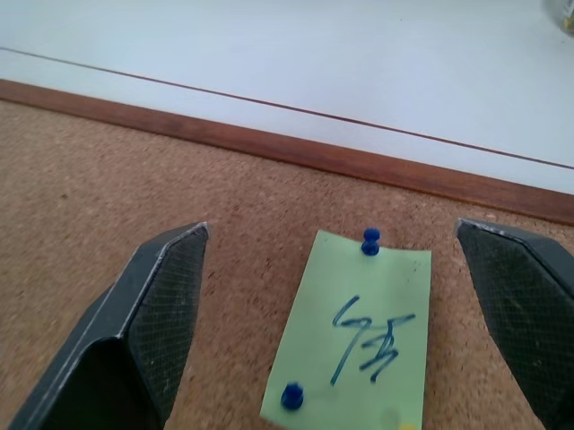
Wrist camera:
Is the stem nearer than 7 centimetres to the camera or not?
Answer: Not found.
Tell me the distance from the camera to the point at (110, 61). Use centimetres. Write numbers in words.
Answer: Twenty-seven centimetres.
More than 6 centimetres between the camera and the green note?
Answer: Yes.
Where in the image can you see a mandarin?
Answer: Mandarin not visible.
